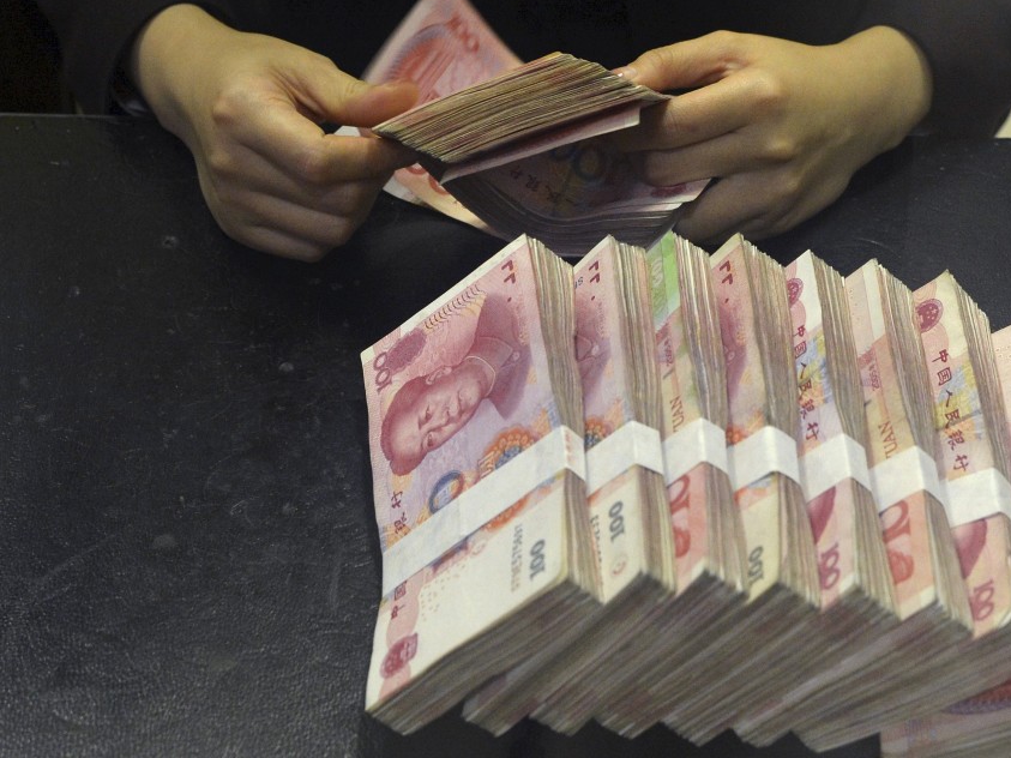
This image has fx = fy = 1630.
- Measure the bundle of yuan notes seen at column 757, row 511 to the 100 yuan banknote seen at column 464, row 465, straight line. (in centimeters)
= 9.6
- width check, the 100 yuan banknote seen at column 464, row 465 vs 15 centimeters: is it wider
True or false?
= false
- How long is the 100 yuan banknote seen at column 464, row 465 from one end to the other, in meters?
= 0.138
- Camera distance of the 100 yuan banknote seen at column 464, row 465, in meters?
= 0.496
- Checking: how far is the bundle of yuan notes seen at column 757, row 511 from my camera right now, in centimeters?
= 45.3
